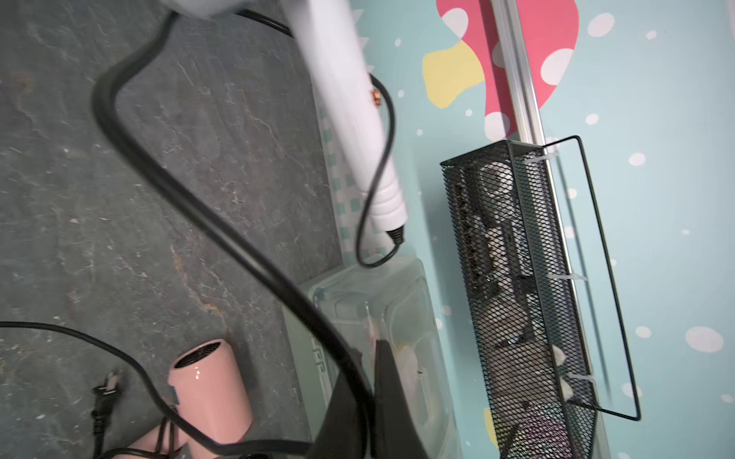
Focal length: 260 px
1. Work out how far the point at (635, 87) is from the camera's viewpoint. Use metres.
0.351 m
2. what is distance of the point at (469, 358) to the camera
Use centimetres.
52.0 cm
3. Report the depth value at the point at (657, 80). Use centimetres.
33.9 cm
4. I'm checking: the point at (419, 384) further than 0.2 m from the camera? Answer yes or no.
Yes
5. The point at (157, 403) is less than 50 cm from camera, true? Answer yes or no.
Yes
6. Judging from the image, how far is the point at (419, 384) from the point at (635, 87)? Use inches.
20.2 in
